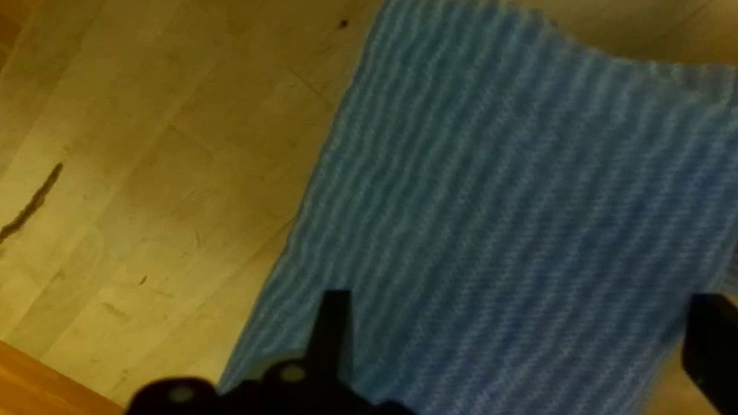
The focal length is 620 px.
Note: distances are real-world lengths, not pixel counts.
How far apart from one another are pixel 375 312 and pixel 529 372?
0.045 metres

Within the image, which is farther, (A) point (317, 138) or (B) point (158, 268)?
(B) point (158, 268)

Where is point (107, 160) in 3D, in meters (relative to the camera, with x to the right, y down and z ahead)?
(-0.124, -0.022, 0.303)

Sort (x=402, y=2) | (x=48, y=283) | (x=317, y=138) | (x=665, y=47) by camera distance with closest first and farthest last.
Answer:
(x=402, y=2), (x=665, y=47), (x=317, y=138), (x=48, y=283)

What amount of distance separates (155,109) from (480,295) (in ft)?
0.605

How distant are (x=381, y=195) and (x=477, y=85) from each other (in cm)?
4.0

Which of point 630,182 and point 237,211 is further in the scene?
point 237,211

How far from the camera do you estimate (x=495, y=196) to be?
163 mm

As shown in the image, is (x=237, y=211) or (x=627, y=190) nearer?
(x=627, y=190)

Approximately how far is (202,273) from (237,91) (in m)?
0.112

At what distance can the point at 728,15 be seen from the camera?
0.223 meters

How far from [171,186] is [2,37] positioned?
127.2cm

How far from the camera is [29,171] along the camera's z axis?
1.034ft

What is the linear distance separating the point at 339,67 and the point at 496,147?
4.46 inches

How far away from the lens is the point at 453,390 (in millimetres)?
165

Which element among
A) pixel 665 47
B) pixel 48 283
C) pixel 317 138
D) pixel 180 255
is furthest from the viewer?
pixel 48 283

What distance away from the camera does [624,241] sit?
15.5 cm

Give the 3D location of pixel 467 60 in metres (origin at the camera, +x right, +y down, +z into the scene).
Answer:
(0.026, -0.039, 0.167)

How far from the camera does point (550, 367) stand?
161 millimetres

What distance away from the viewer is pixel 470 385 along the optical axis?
165 millimetres

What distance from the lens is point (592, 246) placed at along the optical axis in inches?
6.18

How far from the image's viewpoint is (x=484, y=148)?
0.538 ft

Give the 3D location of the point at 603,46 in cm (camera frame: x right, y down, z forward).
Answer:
(8.9, -6.1, 23.7)
